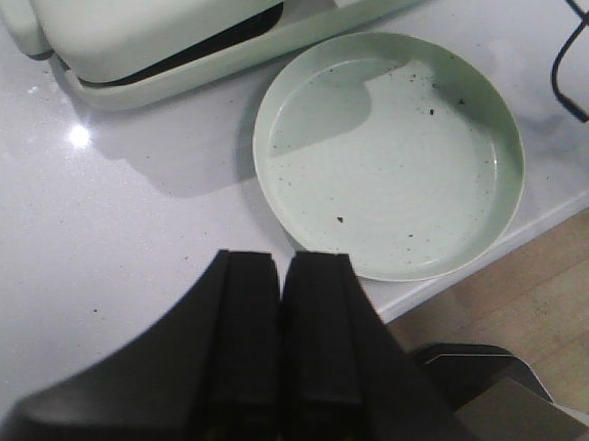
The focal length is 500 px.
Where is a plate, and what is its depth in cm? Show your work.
Position in the image: (389, 160)
Endpoints: (266, 94), (512, 217)
Apparent span = √((512 − 266)² + (217 − 94)²) = 275 px
True span ≈ 18.7 cm
Distance from the camera = focal length × true span ÷ apparent span = 500 × 18.7 ÷ 275 = 34.0 cm
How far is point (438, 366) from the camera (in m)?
0.966
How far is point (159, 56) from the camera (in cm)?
29.5
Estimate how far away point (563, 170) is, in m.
0.372
